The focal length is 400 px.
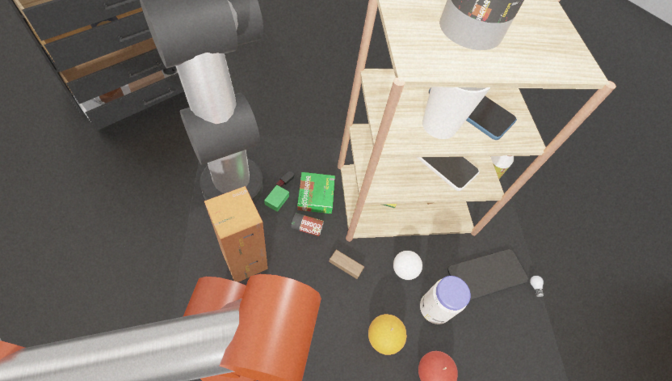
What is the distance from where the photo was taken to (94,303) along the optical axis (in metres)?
1.446

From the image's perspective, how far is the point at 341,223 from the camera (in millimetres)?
851

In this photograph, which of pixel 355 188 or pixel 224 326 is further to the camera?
pixel 355 188

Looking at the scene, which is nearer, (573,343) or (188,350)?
(188,350)

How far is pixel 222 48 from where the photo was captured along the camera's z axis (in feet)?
1.933

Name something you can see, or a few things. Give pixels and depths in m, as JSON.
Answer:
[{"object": "jar", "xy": [445, 299], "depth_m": 0.675}, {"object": "box", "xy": [316, 192], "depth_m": 0.850}, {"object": "block", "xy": [346, 264], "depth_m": 0.785}, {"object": "phone", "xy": [490, 273], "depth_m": 0.818}]

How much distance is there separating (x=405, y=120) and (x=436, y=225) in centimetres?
32.0

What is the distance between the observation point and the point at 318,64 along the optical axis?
7.342 feet

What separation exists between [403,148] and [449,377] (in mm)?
387

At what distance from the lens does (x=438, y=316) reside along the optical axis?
716 mm

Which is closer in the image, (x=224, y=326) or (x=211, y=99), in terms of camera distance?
(x=224, y=326)

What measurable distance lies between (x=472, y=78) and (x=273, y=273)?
51.0 cm

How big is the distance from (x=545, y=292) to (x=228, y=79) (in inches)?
62.43

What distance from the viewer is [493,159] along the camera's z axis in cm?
89.0

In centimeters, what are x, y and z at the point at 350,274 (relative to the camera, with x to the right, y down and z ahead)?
(2.8, 16.8, 79.0)

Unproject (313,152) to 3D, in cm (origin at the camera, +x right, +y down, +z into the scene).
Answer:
(-5.3, -9.0, 94.2)

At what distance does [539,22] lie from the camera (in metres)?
0.561

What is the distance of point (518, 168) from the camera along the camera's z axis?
1995 millimetres
